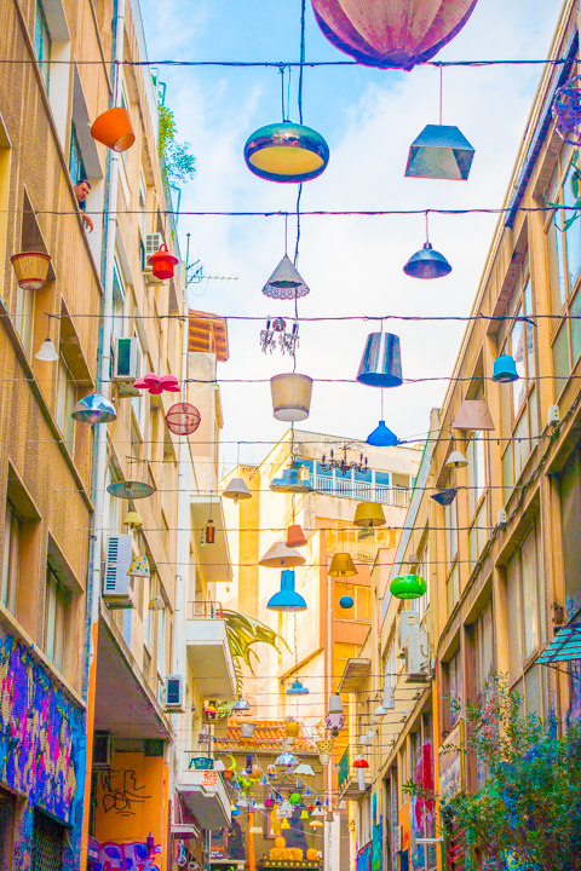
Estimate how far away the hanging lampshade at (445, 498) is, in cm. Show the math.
Endpoints: (431, 495), (456, 495)
Actual size ≈ 37.5 cm
Size in the image = 456 - 431 = 25 px
Focal length ≈ 1110 px
Distance = focal length * actual size / size in the image = 1110 * 37.5 / 25 = 1665.0 cm
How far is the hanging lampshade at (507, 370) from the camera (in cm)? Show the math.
Endpoints: (504, 354), (504, 383)
Actual size ≈ 30.2 cm
Size in the image = 383 - 354 = 29 px
Distance = focal length * actual size / size in the image = 1110 * 30.2 / 29 = 1155.9 cm
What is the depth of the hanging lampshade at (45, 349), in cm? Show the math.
Endpoints: (46, 337), (46, 361)
Actual size ≈ 19.8 cm
Size in the image = 361 - 337 = 24 px
Distance = focal length * actual size / size in the image = 1110 * 19.8 / 24 = 915.8 cm
